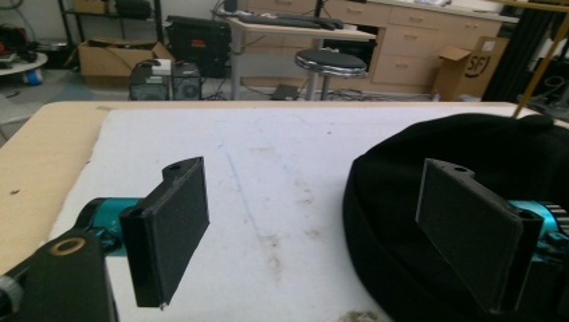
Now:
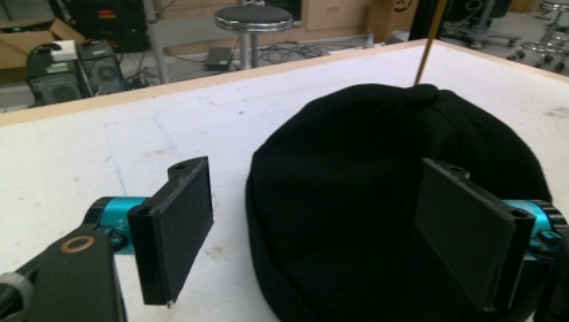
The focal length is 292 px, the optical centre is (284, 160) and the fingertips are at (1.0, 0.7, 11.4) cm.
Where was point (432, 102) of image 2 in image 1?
[548, 129]
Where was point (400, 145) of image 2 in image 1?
[511, 162]
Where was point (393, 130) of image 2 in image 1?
[505, 150]
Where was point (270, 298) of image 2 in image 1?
[366, 278]
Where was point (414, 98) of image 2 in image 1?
[529, 124]
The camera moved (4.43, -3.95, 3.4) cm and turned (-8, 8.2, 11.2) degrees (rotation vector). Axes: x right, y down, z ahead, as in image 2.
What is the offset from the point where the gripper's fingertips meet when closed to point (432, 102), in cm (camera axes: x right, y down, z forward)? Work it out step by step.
Match in image 1: (548, 129)
Lens distortion: small
Without the rotation = (548, 129) rotated by (8, -8.2, -11.2) degrees = (474, 49)
Shift in y = 49 - 102 = -53 px
Pixels from centre = 49 - 160 = -111 px
Depth = (focal length * move down - pixels from centre * move ahead) / shift = (292 * (-3.95) - (-111) * 3.4) / (-53) = (-1153.4 - (-377.4)) / (-53) = -776 / (-53) = 14.6 cm
Right of the camera = (x - centre x) * depth / focal length = (432 - 284) * 14.6 / 292 = 7.4 cm
Down from the camera = (y - centre y) * depth / focal length = (102 - 160) * 14.6 / 292 = -2.9 cm
Offset = (right, down, depth) - fingertips = (7.4, -2.9, 14.6) - (1.0, 0.7, 11.4) = (6.4, -3.6, 3.2) cm
Between the fingers? no
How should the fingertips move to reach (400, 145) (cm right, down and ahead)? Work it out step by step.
Match in image 1: (511, 162)
Lens distortion: small
Without the rotation = (511, 162) rotated by (8, -8.2, -11.2) degrees = (446, 86)
Shift in y = 86 - 145 = -59 px
Pixels from centre = 86 - 160 = -74 px
Depth = (focal length * move down - pixels from centre * move ahead) / shift = (292 * (-3.95) - (-74) * 3.4) / (-59) = (-1153.4 - (-251.6)) / (-59) = -901.8 / (-59) = 15.3 cm
Right of the camera = (x - centre x) * depth / focal length = (400 - 284) * 15.3 / 292 = 6.1 cm
Down from the camera = (y - centre y) * depth / focal length = (145 - 160) * 15.3 / 292 = -0.8 cm
Offset = (right, down, depth) - fingertips = (6.1, -0.8, 15.3) - (1.0, 0.7, 11.4) = (5.1, -1.5, 3.9) cm
Between the fingers? no
